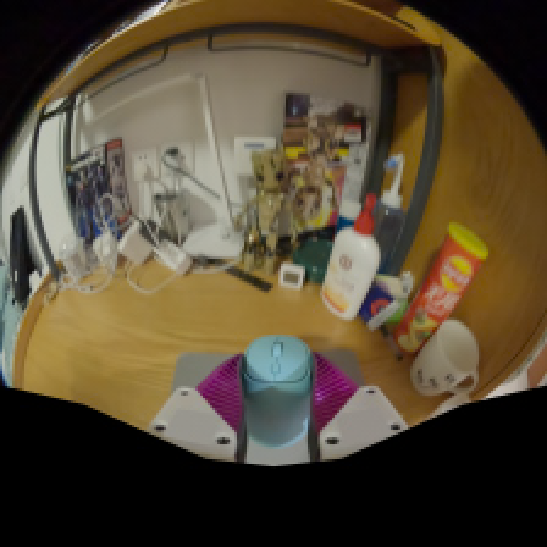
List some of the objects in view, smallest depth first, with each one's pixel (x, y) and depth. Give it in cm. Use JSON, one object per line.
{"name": "white bottle with red cap", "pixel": [355, 260], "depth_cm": 27.5}
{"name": "blue small box", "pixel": [379, 306], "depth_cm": 33.4}
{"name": "clear pump bottle", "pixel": [389, 216], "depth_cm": 34.7}
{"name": "brown figurine", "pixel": [269, 167], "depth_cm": 35.5}
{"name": "white power adapter", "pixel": [133, 245], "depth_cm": 39.2}
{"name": "small white digital clock", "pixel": [291, 277], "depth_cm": 39.3}
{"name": "white power adapter", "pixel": [169, 255], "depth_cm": 41.0}
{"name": "white desk lamp", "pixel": [220, 240], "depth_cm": 48.1}

